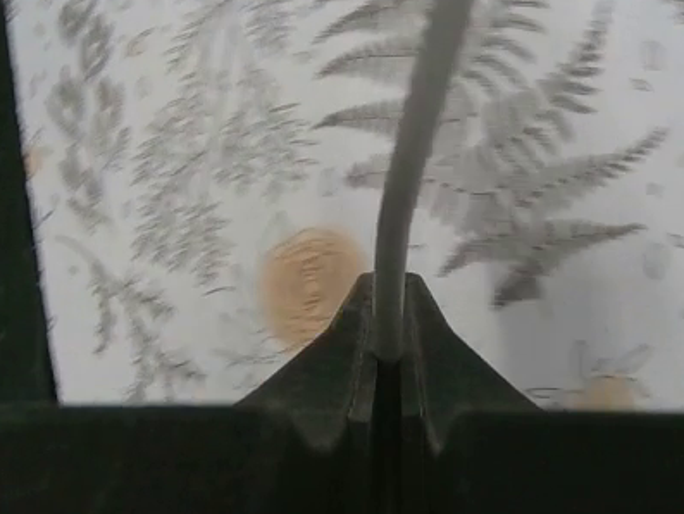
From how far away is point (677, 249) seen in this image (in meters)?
0.183

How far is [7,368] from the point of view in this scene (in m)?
0.284

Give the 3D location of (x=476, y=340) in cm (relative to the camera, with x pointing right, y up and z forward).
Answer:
(4.1, -2.5, 20.6)

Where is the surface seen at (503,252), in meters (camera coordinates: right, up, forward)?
(0.049, 0.001, 0.203)

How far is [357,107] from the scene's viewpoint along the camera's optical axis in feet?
0.740

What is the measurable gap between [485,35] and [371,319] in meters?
0.132

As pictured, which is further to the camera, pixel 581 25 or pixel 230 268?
pixel 230 268

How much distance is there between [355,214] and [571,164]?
71 mm

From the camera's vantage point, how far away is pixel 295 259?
0.232 meters

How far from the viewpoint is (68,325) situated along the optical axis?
10.70 inches

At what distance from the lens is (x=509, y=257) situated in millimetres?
202

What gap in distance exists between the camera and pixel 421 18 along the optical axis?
0.217 metres

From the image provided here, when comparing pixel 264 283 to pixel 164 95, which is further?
pixel 164 95

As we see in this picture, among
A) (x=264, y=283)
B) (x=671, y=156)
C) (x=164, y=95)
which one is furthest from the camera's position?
(x=164, y=95)

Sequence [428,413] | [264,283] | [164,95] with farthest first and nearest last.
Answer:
[164,95]
[264,283]
[428,413]

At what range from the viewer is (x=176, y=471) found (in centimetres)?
3.3

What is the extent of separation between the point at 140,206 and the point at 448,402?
0.205 m

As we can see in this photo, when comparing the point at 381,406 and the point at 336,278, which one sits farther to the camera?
the point at 336,278

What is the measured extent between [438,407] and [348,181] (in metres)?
0.155

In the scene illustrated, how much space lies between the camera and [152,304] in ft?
0.839

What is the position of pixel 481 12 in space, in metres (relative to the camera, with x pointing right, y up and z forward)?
(0.045, 0.078, 0.209)

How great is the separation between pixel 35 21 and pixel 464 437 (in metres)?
0.309

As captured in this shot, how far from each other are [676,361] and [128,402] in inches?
7.37
